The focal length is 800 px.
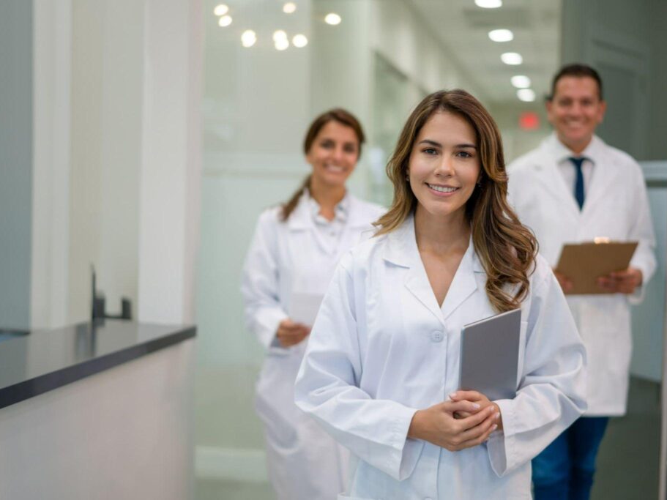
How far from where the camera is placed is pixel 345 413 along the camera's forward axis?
166 cm

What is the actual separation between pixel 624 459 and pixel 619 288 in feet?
2.27

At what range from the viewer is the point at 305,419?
2806 mm

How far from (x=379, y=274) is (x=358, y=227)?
1250 millimetres

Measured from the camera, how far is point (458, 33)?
3804 mm

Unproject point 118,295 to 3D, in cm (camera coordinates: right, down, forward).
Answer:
(-77, 16, 291)

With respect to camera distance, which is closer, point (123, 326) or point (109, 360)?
point (109, 360)

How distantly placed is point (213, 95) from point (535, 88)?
4.86ft

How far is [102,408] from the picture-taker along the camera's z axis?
2.27 m

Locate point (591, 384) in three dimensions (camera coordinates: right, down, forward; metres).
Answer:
(0.95, 0.50, 2.94)

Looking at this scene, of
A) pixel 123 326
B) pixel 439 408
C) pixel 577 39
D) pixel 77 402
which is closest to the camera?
pixel 439 408

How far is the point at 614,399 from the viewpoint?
2.93 m

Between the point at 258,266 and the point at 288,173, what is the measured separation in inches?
37.5

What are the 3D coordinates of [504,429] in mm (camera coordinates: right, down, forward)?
(350, 368, 1642)

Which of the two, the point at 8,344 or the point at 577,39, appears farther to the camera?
the point at 577,39

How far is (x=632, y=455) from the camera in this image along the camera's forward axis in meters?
3.02

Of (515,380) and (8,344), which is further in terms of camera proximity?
(8,344)

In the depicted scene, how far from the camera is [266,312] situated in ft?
9.52

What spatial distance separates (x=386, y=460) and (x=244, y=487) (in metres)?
2.26

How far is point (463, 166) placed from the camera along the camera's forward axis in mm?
1689

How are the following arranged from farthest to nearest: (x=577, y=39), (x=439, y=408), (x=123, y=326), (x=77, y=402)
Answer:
(x=577, y=39) → (x=123, y=326) → (x=77, y=402) → (x=439, y=408)

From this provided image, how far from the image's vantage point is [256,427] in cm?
379

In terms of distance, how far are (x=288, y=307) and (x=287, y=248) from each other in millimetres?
218
